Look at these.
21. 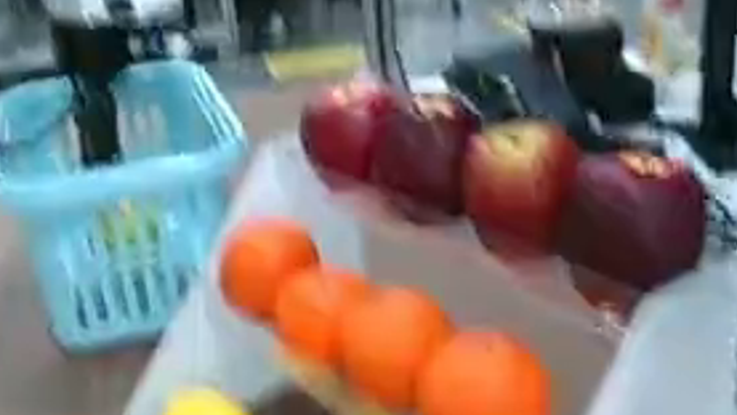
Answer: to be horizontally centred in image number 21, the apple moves left.
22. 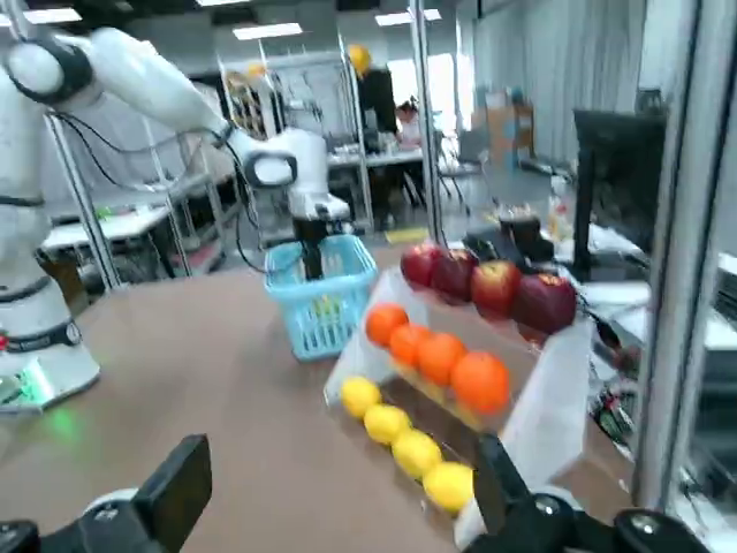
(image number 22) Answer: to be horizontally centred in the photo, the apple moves left.
